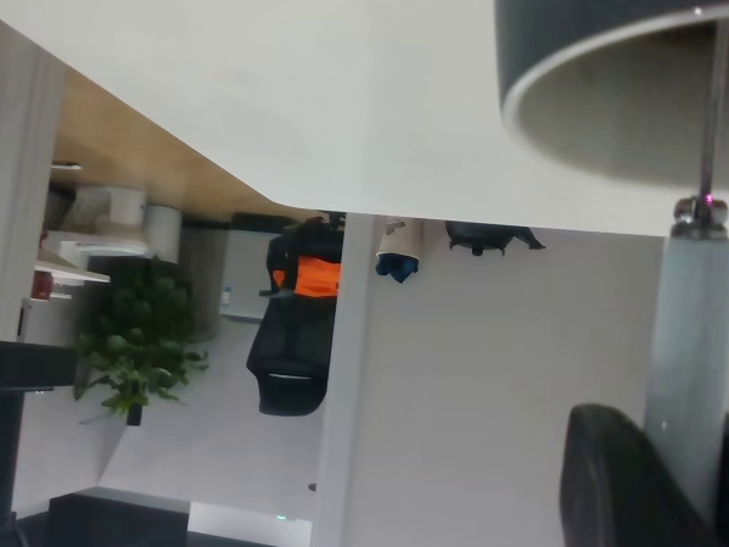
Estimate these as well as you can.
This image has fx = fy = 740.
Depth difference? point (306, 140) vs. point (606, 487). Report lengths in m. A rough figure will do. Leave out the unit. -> 0.4
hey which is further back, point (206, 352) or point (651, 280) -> point (206, 352)
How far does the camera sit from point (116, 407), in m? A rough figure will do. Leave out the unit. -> 5.3
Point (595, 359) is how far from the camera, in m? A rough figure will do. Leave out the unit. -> 1.5
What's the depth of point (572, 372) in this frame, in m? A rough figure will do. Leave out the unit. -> 1.5
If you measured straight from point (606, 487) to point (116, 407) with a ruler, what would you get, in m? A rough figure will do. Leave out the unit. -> 5.6
